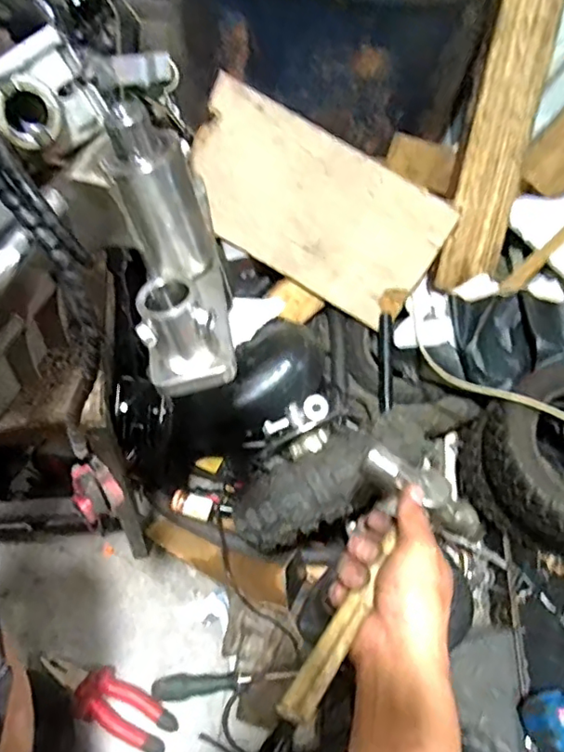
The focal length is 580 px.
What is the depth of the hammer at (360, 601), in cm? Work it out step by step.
Edge pixels: (392, 453), (295, 725)
Real span across the line of sight ≈ 22.1 cm
Span in the image = √((392 − 295)² + (725 − 453)²) = 289 px
Distance = focal length × real span / span in the image = 580 × 22.1 / 289 = 44.4 cm
